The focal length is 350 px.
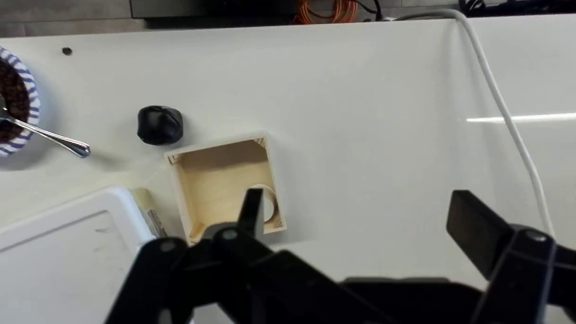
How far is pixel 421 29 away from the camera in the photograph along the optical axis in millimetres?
502

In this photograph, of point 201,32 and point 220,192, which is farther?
point 220,192

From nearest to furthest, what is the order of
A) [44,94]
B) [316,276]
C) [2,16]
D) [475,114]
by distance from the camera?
1. [316,276]
2. [44,94]
3. [475,114]
4. [2,16]

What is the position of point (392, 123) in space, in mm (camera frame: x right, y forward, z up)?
(157, 520, 57)

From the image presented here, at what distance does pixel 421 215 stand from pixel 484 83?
22.2cm

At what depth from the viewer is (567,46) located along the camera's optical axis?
0.524 meters

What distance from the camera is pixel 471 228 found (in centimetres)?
14.0

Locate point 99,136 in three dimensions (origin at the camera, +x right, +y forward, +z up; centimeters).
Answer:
(-26.6, 48.9, 3.6)

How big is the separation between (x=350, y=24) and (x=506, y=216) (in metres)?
0.394

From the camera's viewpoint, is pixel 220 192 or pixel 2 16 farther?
pixel 2 16

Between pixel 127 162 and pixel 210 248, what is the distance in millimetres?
437

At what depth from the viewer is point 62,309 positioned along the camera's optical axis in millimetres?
384

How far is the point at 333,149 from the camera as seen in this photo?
0.518 meters

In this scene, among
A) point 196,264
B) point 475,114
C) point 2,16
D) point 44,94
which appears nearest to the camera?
point 196,264

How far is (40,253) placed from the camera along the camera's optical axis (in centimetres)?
37.3

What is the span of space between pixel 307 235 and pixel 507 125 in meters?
0.347

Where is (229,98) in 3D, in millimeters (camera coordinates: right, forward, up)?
(-84, 494, 90)

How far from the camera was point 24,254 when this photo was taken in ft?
1.219

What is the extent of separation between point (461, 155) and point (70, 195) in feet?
1.922

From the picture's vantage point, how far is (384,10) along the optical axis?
1.386 m

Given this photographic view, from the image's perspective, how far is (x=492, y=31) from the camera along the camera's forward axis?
51.2 cm

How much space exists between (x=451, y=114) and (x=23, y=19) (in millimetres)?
1544
